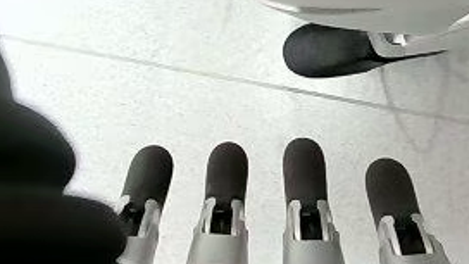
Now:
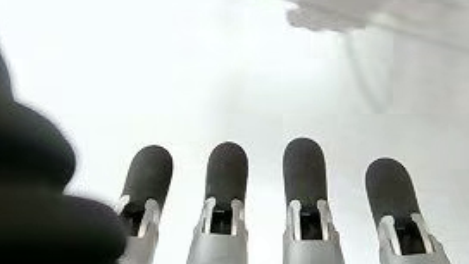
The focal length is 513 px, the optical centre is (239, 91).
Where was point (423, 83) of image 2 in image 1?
[421, 156]
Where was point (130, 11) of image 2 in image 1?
[135, 113]
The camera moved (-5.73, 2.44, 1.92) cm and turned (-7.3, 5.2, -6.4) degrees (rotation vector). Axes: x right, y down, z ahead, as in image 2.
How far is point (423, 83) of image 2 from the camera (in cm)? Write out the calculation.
Match in image 1: (421, 156)
Lens distortion: small
Without the rotation = (421, 156) rotated by (7.3, -5.2, 6.4) degrees = (364, 106)
Disparity in x = 364 - 423 = -59 px
Pixels from centre = 364 - 239 = 125 px
Depth = (focal length * move right - pixels from centre * move ahead) / disparity = (513 * (-5.73) - 125 * 1.92) / (-59) = (-2939.49 - 240) / (-59) = -3179.49 / (-59) = 53.9 cm
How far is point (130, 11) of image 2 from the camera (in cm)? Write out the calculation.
Match in image 1: (135, 113)
Lens distortion: small
Without the rotation = (135, 113) rotated by (7.3, -5.2, 6.4) degrees = (87, 33)
Disparity in x = 87 - 130 = -43 px
Pixels from centre = 87 - 239 = -152 px
Depth = (focal length * move right - pixels from centre * move ahead) / disparity = (513 * (-5.73) - (-152) * 1.92) / (-43) = (-2939.49 - (-291.84)) / (-43) = -2647.65 / (-43) = 61.6 cm
